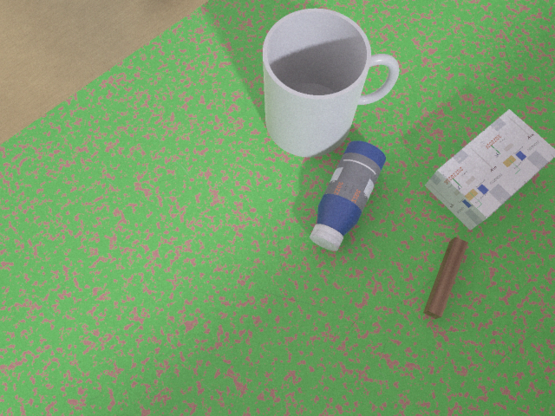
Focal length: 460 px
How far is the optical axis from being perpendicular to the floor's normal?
71°
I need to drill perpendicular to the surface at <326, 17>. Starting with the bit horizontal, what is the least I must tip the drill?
1°
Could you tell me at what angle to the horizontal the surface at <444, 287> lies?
0°
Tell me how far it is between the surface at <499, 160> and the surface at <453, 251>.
101 mm
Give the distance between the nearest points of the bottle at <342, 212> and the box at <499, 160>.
48 mm
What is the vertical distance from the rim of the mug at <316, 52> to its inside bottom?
112 mm
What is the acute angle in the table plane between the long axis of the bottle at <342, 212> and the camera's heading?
26°
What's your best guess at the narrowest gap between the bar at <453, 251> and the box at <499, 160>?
20 mm
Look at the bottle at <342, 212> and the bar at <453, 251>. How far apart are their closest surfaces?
93 mm
